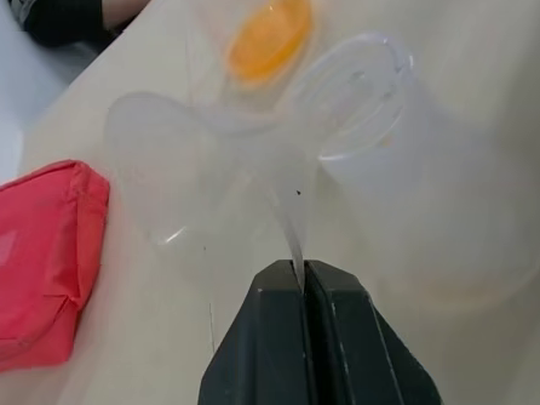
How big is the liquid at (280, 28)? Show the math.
True size: about 9.6 cm
Endpoints: (233, 75), (309, 0)
Apparent size = sqrt((309 - 233)^2 + (75 - 0)^2) = 107 px
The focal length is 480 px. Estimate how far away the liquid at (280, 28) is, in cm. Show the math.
Depth = focal length * true size / apparent size = 480 * 9.6 / 107 = 43.1 cm
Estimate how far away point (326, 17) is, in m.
0.41
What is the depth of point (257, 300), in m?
0.07
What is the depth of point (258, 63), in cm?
42.5
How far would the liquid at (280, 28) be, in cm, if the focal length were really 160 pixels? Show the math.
Depth = focal length * true size / apparent size = 160 * 9.6 / 107 = 14.4 cm
